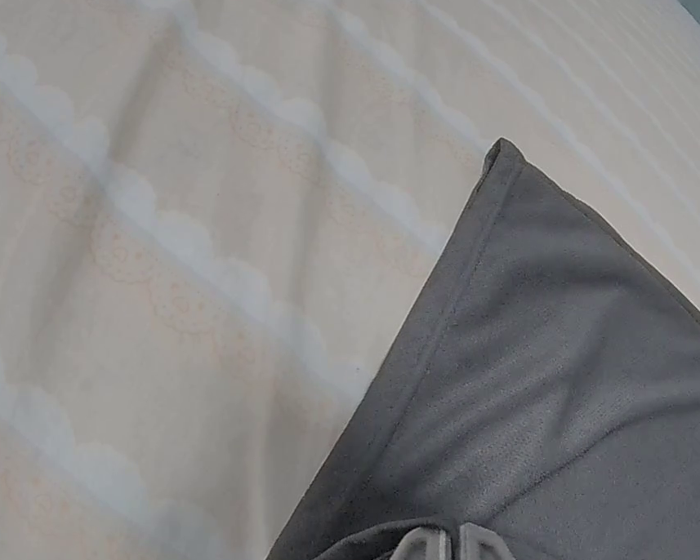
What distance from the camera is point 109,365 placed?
0.13 meters

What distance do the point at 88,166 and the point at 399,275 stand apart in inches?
5.03

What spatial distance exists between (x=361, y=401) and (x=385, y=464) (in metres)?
0.02

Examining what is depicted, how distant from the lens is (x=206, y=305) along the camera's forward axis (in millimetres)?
148

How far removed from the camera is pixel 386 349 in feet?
0.53

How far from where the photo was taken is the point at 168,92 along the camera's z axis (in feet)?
0.57

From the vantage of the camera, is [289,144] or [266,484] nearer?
[266,484]

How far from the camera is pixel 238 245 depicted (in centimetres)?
15.9

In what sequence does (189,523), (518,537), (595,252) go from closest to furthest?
(189,523) < (518,537) < (595,252)

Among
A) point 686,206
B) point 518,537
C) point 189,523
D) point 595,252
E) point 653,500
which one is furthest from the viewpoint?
point 686,206

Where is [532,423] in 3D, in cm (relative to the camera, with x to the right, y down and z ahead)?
(7.5, 6.1, 16.0)

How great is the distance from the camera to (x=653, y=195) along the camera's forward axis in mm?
278

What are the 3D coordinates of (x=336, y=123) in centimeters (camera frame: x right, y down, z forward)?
(-0.8, -7.2, 19.5)

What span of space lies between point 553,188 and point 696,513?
0.21 metres

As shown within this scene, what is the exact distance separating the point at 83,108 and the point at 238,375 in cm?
12.2

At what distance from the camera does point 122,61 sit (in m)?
0.17

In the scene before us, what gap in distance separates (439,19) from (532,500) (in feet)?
0.96

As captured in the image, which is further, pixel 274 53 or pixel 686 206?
pixel 686 206

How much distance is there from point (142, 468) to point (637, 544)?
0.711 ft

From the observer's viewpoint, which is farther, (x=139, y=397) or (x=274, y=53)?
(x=274, y=53)

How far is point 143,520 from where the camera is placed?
0.12 meters

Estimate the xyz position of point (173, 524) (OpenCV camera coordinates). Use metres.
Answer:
(-0.058, 0.073, 0.118)

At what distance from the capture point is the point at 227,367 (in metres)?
0.14
